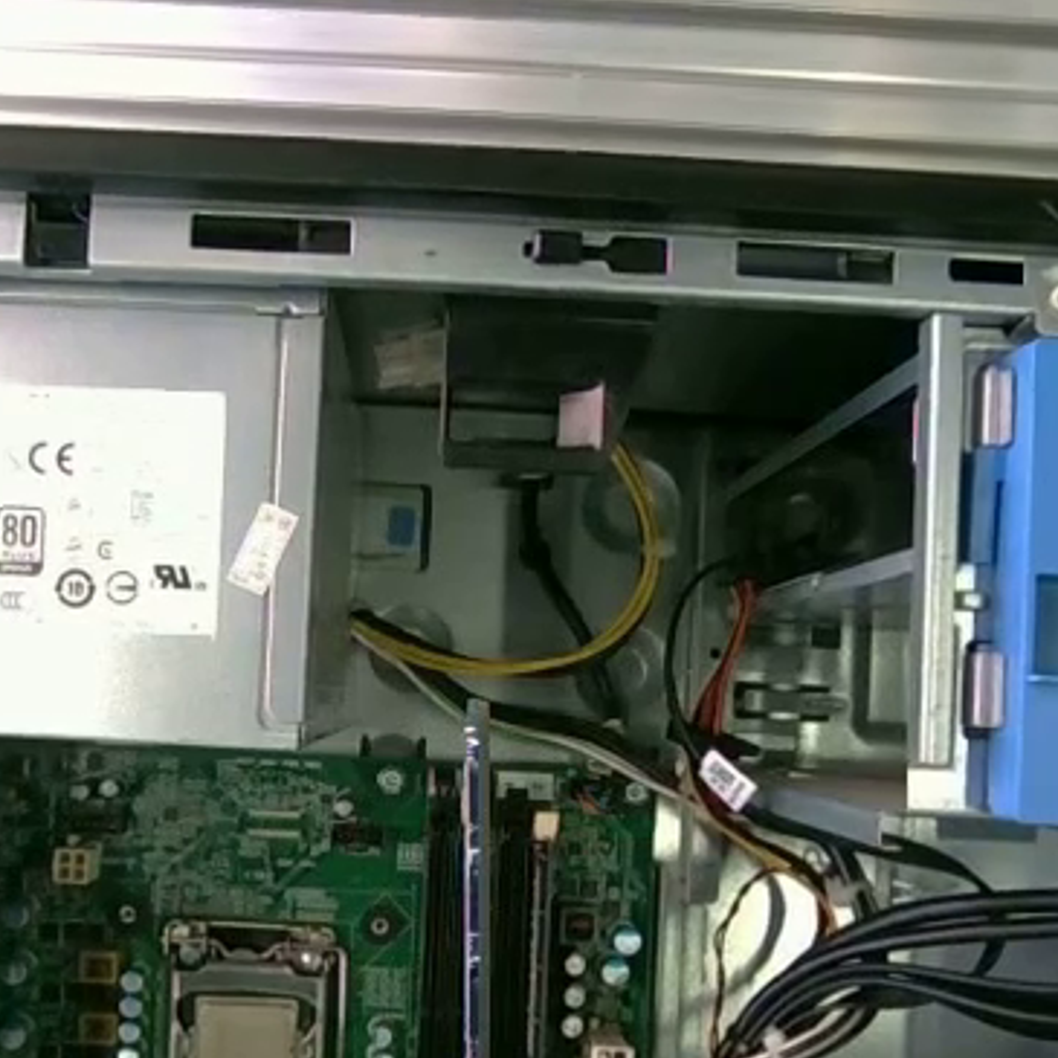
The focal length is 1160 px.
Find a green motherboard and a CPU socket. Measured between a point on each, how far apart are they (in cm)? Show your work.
Green motherboard: at (146, 957), depth ≈ 33.9 cm
CPU socket: at (256, 989), depth ≈ 33.6 cm
Difference in the image plane ≈ 3.4 cm
Depth difference = 33.9 − 33.6 = 0.3 cm
Straight-line distance = √(difference in the image plane² + depth difference²) = √(3.4² + 0.3²) = 3.4 cm
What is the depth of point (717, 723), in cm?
30.7
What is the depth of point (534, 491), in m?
0.351
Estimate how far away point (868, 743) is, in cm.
34.8
